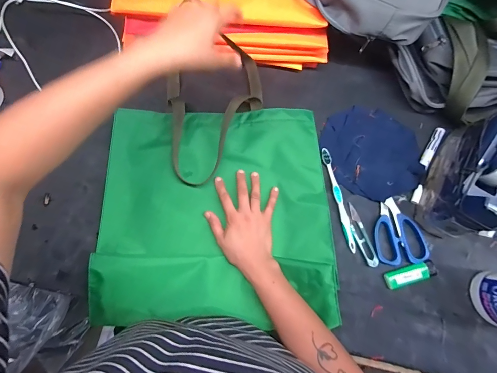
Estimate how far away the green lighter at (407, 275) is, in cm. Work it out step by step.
Edge pixels: (385, 282), (434, 267)
Actual span across the line of sight ≈ 8.2 cm
Span in the image = √((434 - 385)² + (282 - 267)²) = 51 px
Focal length ≈ 270 px
Distance = focal length × actual span / span in the image = 270 × 8.2 / 51 = 43.4 cm
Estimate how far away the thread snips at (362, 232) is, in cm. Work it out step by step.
Edge pixels: (348, 202), (377, 266)
Actual span across the line of sight ≈ 11.6 cm
Span in the image = √((377 - 348)² + (266 - 202)²) = 70 px
Distance = focal length × actual span / span in the image = 270 × 11.6 / 70 = 44.7 cm
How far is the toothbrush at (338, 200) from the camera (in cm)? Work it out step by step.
Edge pixels: (323, 147), (354, 253)
Actual span across the line of sight ≈ 19.2 cm
Span in the image = √((354 - 323)² + (253 - 147)²) = 110 px
Distance = focal length × actual span / span in the image = 270 × 19.2 / 110 = 47.1 cm
